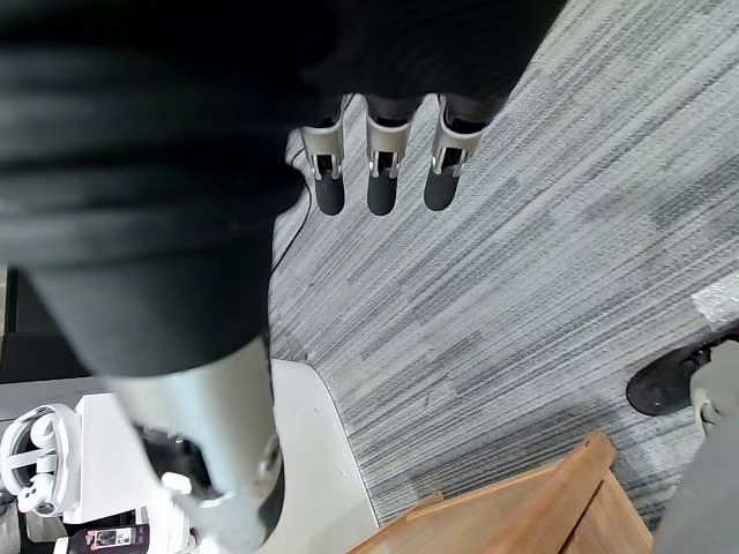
Give me the range from the camera to the point at (183, 366). Answer in centimeters. Round it.
=> 6
How far back from the lens is the point at (232, 384)? Answer in centimeters. Round it.
=> 7
Depth to the point at (500, 336), please. Answer in centimeters. Round it.
=> 63
How much deeper does the point at (498, 263) sit in the image than the point at (200, 203)? Answer in centimeters. Round it.
=> 59
